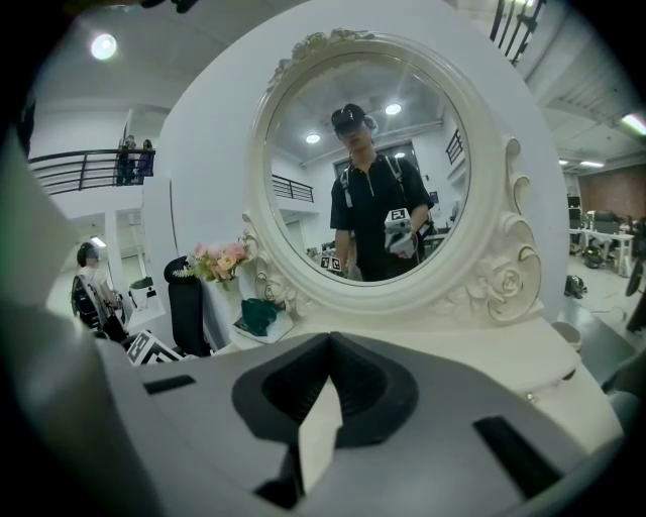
From the camera, how far is the spot at pixel x=279, y=237? Roughly is fine.
=> roughly 370mm
Figure out the depth difference between the spot at pixel x=236, y=302 and the closer spot at pixel x=215, y=264
Roughly is fine.
=> roughly 70mm
Find the depth of the spot at pixel x=448, y=306. Roughly is fine.
=> roughly 221mm
